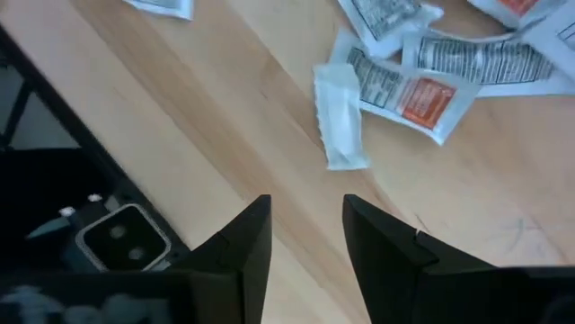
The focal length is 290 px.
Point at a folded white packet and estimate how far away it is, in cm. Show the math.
Pixel: (342, 128)
Opposite edges: (333, 62), (347, 170)
Size in the image = sqrt((347 - 333)^2 + (170 - 62)^2) = 109 px
Real size ≈ 5.6 cm
Depth = focal length * real size / size in the image = 290 * 5.6 / 109 = 14.9 cm
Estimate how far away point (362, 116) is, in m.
0.148
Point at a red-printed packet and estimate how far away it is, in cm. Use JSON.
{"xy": [409, 91], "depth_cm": 13.4}
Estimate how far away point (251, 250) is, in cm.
6.7
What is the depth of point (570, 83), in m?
0.113
